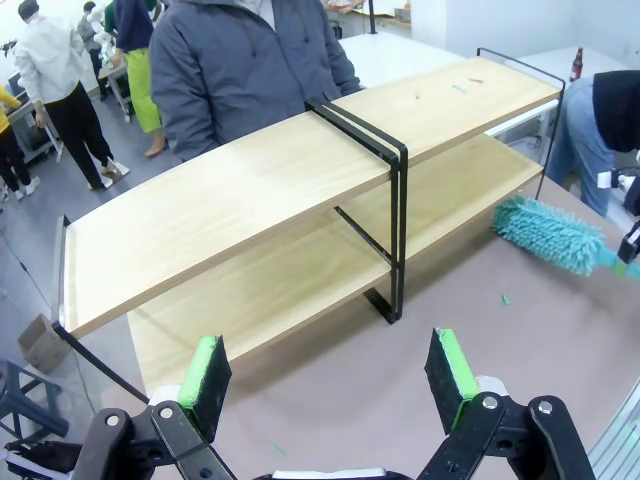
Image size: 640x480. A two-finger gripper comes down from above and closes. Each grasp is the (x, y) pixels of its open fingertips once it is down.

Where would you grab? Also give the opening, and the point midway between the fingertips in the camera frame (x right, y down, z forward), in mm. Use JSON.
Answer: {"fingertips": [[343, 148], [380, 125]], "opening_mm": 70, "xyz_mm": [54, -138, 444]}

